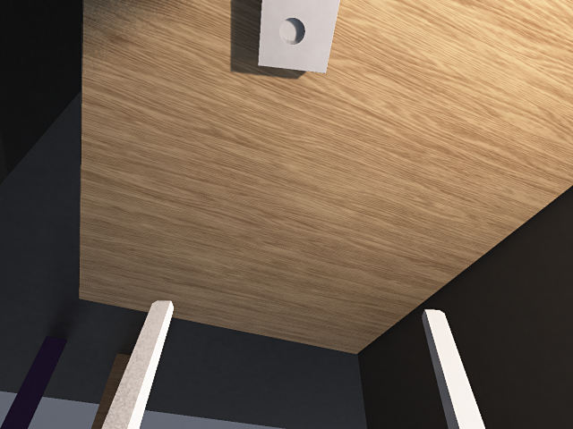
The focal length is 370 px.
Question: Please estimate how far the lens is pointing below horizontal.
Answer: 45 degrees

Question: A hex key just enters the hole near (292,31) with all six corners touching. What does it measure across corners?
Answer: 3 centimeters

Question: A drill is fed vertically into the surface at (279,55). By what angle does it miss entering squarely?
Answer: 0 degrees

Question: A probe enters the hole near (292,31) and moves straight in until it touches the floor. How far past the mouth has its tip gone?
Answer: 1 centimeter

